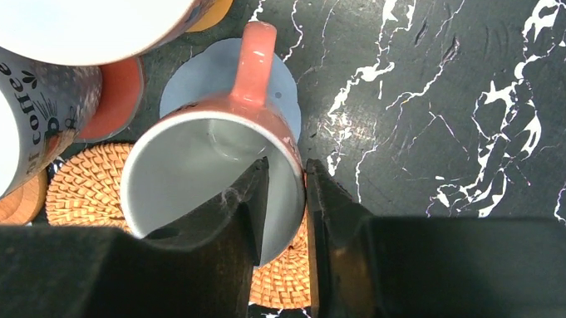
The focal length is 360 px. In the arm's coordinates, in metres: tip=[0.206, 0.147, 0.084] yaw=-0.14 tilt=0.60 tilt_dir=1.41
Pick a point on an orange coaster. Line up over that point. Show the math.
Orange coaster: at (13, 212)
Going straight down, the gripper lands at: (287, 121)
Offset right in the picture ≈ -0.171 m
Offset up in the picture ≈ -0.055 m
Picture right, in the arm's axes = (cos(yaw), sin(yaw)) = (cos(-0.14), sin(-0.14)) = (0.990, -0.140)
Picture up, in the arm's axes = (-sin(yaw), cos(yaw)) = (0.140, 0.990)
Move = offset right * picture right + offset up * picture up = -0.171 * (0.990, -0.140) + (-0.055) * (0.140, 0.990) = (-0.177, -0.031) m
New position = tip + move = (0.206, 0.147) + (-0.177, -0.031) = (0.029, 0.116) m
Length of the move = sqrt((-0.177)^2 + (-0.031)^2) = 0.180 m
Lined up already (within 0.02 m)? 0.180 >= 0.02, so no
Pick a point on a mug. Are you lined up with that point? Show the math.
Mug: at (194, 152)
Going straight down, the gripper lands at: (287, 121)
Offset right in the picture ≈ -0.045 m
Offset up in the picture ≈ -0.003 m
Picture right, in the arm's axes = (cos(yaw), sin(yaw)) = (cos(-0.14), sin(-0.14)) = (0.990, -0.140)
Picture up, in the arm's axes = (-sin(yaw), cos(yaw)) = (0.140, 0.990)
Move = offset right * picture right + offset up * picture up = -0.045 * (0.990, -0.140) + (-0.003) * (0.140, 0.990) = (-0.045, 0.003) m
New position = tip + move = (0.206, 0.147) + (-0.045, 0.003) = (0.161, 0.150) m
Length of the move = sqrt((-0.045)^2 + 0.003^2) = 0.045 m
Lined up (within 0.02 m)? 0.045 >= 0.02, so no
